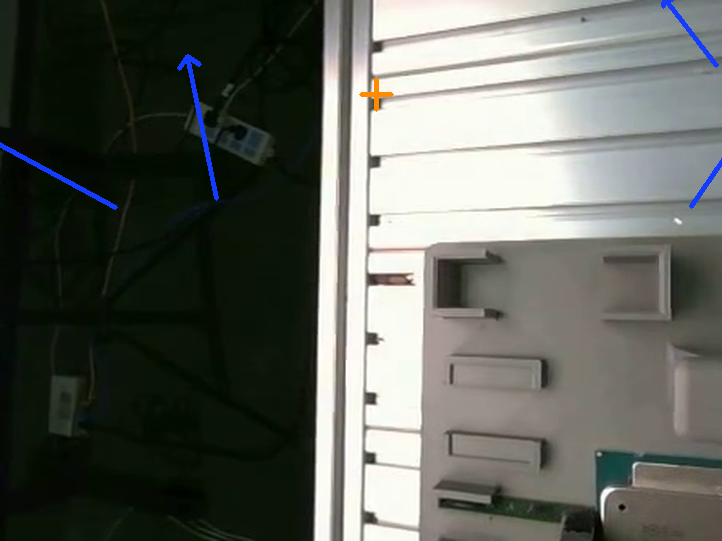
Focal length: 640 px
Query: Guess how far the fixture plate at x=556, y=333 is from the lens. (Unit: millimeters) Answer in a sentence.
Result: The z-distance from the camera to the fixture plate at x=556, y=333 is 346 millimetres.
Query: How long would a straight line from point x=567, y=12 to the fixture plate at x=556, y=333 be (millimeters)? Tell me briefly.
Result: Straight-line distance, point x=567, y=12 to the fixture plate at x=556, y=333: 180 millimetres.
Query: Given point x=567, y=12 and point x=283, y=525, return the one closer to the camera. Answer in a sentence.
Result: Comparing how far point x=567, y=12 and point x=283, y=525 are from the camera, the nearer is point x=567, y=12.
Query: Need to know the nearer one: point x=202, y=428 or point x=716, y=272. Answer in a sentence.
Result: Between point x=202, y=428 and point x=716, y=272, the one more in the foreground is point x=716, y=272.
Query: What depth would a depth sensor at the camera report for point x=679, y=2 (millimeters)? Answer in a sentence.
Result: Judging by eye, point x=679, y=2 is 347 millimetres from the camera.
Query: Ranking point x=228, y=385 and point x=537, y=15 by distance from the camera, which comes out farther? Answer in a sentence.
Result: Between point x=228, y=385 and point x=537, y=15, the one lying at greater depth is point x=228, y=385.
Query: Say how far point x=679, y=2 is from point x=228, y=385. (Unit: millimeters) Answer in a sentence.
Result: A string stretched from point x=679, y=2 to point x=228, y=385 would measure 1090 millimetres.
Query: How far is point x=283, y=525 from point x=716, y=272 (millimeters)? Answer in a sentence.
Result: A string stretched from point x=283, y=525 to point x=716, y=272 would measure 1066 millimetres.
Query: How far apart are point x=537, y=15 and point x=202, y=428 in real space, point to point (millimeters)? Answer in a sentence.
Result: Point x=537, y=15 and point x=202, y=428 sit about 1113 millimetres from each other.
